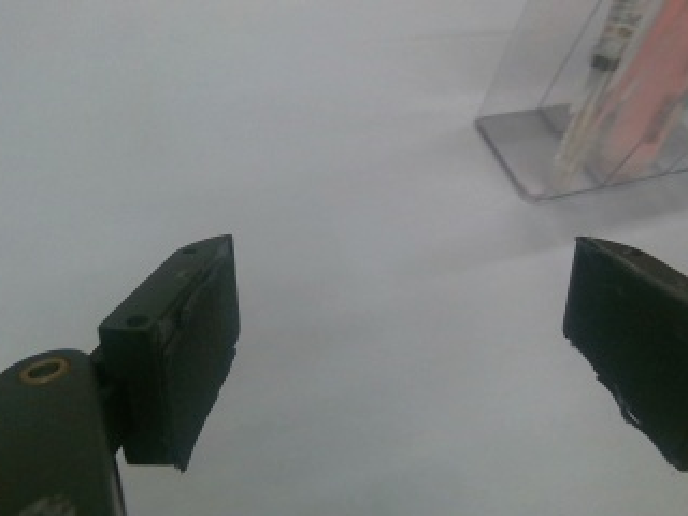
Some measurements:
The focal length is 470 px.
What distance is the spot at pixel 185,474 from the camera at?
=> 139 millimeters
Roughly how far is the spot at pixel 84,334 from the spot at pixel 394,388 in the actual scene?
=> 106 millimeters
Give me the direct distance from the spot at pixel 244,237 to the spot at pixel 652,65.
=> 160 millimeters
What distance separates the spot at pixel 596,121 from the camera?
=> 178 millimeters
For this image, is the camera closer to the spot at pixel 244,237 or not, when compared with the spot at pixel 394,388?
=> No
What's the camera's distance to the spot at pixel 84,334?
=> 158 millimeters
